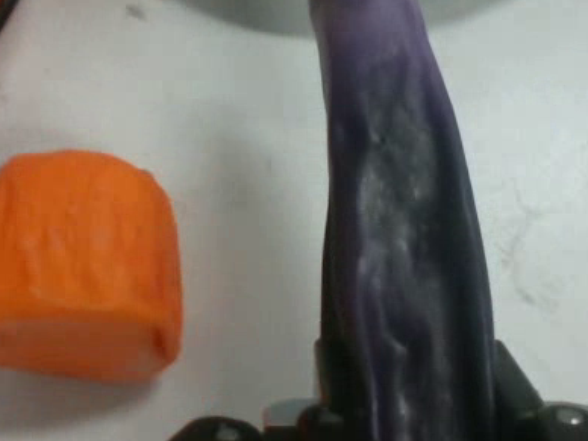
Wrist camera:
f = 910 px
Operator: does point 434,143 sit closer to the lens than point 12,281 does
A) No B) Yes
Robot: B
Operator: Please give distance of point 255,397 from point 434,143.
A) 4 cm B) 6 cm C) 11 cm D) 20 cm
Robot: C
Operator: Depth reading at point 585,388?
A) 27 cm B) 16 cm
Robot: A
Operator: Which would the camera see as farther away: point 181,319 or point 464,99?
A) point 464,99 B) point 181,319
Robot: A
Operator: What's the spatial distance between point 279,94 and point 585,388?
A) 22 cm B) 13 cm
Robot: B
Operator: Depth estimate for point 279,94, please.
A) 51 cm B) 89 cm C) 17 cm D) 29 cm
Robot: D
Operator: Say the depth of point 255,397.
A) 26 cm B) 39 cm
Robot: A
